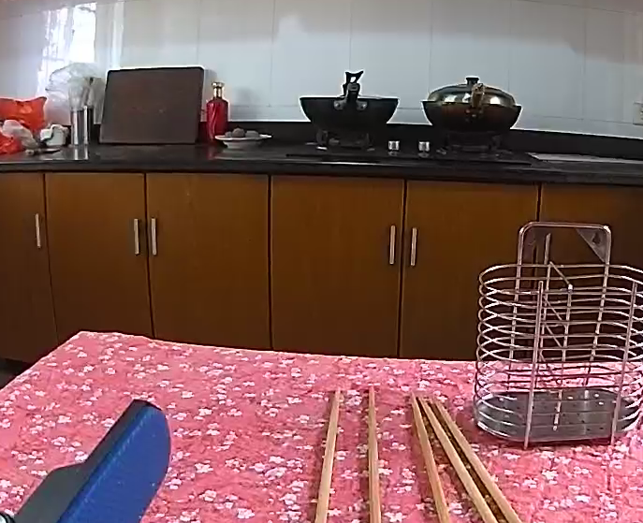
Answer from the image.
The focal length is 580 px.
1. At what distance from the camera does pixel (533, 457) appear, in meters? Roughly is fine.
0.40 m
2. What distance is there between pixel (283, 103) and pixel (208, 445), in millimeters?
1823 mm
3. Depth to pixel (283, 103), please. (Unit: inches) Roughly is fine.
83 in
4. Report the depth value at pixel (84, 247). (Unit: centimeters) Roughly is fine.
171 cm
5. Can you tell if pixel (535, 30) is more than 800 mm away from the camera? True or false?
True
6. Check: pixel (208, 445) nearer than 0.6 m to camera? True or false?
True
